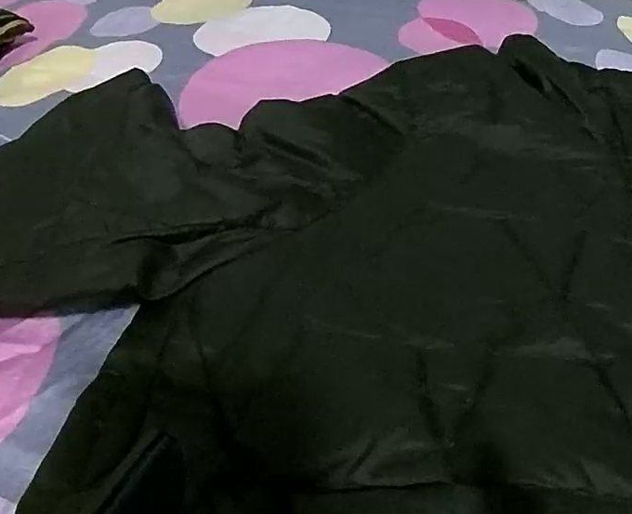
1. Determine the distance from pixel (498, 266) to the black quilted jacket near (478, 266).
1.0 centimeters
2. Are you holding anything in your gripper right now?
No gripper can be clearly seen in the picture, so I can't see it holding anything.
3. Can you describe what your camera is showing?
A dark, wrinkled garment with a sleeve stretched out to the left lies spread on a colourful patterned cloth.
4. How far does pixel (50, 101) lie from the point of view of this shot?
It's about 40.7 centimeters away.
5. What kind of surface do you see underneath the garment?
It is a grey fabric covering printed with pink, white and yellow rounded shapes.
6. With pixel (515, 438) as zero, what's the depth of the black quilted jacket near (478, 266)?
It's 7.0 centimeters deeper.
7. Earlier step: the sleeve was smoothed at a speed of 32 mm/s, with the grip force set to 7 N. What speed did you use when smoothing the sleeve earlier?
32 mm/s
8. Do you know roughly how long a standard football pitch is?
A standard football pitch is roughly 105 metres long.
